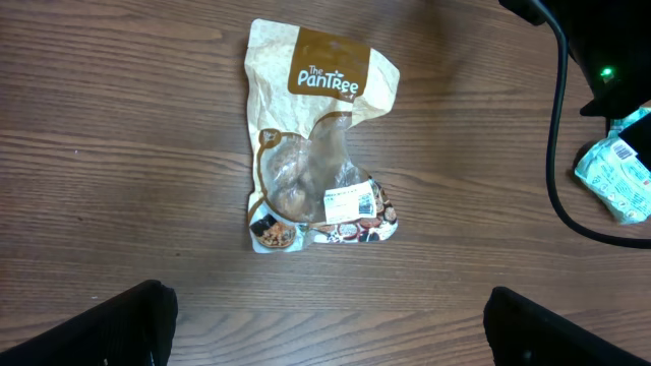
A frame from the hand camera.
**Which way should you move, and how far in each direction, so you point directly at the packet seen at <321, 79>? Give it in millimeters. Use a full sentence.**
The end effector points straight at the packet seen at <321, 79> after shifting 4 mm left and 27 mm up.

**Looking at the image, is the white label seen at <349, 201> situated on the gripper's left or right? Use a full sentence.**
In the photo, the white label seen at <349, 201> is found to the right of the gripper.

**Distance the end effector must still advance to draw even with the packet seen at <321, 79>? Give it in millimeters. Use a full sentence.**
Counting only the direction the gripper points, the packet seen at <321, 79> is ahead of the jaw tips by 229 mm.

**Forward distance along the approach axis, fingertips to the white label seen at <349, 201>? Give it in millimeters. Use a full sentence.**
Ignoring sideways offset, the white label seen at <349, 201> is ahead of the fingertips along the gripper's axis by 197 mm.

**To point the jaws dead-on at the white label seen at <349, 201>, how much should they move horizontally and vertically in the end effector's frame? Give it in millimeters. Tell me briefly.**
Move 21 mm right and 78 mm down.

